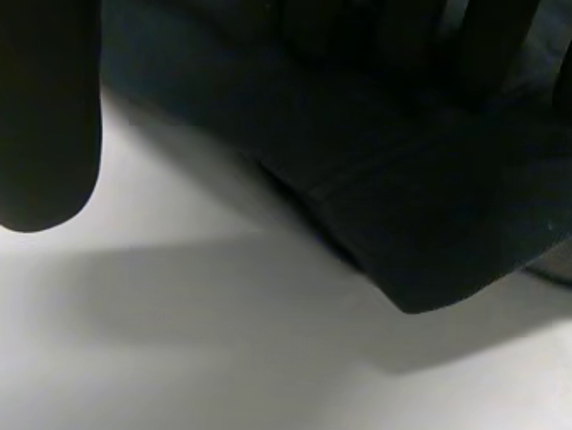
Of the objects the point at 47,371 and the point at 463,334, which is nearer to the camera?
the point at 47,371

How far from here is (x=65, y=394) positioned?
13.8 cm

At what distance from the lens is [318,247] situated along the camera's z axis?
18.3 centimetres

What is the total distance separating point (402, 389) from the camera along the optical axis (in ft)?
0.546

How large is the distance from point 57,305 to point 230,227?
4.8cm

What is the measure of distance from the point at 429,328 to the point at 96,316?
0.292 feet

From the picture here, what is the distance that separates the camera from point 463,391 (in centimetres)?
17.3

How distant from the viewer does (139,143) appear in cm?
18.3

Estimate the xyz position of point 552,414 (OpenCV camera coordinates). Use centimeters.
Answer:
(7.7, 5.7, 18.3)

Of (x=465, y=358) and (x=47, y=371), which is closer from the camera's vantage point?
(x=47, y=371)

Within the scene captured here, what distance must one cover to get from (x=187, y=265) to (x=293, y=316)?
3.0 centimetres

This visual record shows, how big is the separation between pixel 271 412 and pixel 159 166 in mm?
72

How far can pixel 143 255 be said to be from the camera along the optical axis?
162mm

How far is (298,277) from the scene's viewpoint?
0.174m

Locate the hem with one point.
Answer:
(473, 220)

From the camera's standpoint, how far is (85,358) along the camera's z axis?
0.471ft

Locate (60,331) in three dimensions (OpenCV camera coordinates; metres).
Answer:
(-0.048, 0.025, 0.145)

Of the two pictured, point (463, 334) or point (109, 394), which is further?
point (463, 334)
